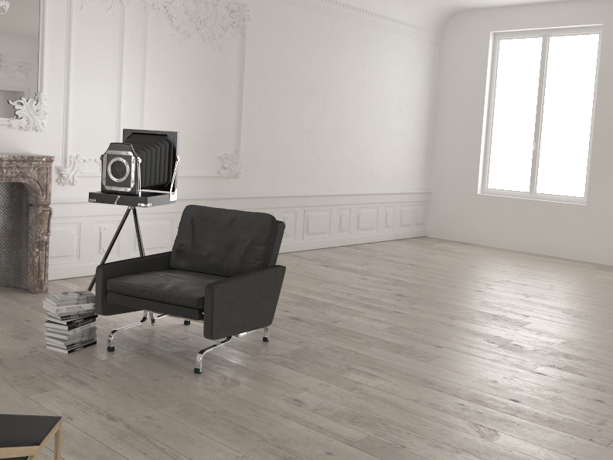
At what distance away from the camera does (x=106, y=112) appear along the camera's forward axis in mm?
6904

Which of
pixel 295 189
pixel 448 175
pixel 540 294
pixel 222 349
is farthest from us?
pixel 448 175

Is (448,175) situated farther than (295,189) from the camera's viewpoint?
Yes

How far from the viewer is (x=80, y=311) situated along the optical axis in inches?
183

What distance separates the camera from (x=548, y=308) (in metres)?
6.89

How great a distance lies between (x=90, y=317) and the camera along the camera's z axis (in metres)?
4.73

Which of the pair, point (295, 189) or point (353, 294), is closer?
point (353, 294)

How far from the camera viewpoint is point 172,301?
14.2ft

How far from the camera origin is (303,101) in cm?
911

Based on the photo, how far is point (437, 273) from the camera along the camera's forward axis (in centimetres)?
842

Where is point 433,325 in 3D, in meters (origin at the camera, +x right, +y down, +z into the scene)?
(1.09, 0.81, 5.94)

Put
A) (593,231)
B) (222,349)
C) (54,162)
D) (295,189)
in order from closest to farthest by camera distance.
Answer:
(222,349)
(54,162)
(295,189)
(593,231)

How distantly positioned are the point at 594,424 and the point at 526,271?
5.15 metres

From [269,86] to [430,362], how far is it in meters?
4.81

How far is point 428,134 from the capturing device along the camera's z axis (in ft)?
38.0

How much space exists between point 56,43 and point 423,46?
652 centimetres

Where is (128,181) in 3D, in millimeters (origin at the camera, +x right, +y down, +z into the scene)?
(-1357, -372, 5179)

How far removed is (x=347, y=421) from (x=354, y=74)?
22.8ft

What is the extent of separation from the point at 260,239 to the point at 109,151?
4.53 feet

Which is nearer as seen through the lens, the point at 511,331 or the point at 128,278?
the point at 128,278

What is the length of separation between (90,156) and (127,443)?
413 centimetres

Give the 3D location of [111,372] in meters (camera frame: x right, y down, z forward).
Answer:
(-1.22, 0.89, 4.29)

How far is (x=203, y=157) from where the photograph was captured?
7.95 meters
